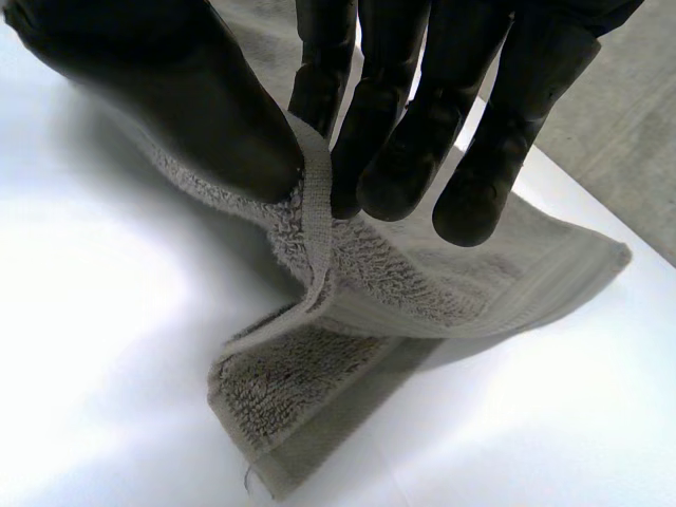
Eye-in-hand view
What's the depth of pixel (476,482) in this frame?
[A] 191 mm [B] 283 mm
[A]
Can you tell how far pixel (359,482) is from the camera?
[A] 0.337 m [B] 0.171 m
[B]
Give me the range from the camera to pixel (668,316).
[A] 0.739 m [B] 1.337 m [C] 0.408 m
[C]
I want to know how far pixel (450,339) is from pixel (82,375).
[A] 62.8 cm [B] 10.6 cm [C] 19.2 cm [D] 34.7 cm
[C]
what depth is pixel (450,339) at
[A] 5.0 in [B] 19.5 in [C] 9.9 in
[C]
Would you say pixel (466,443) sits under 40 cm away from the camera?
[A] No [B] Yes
[B]
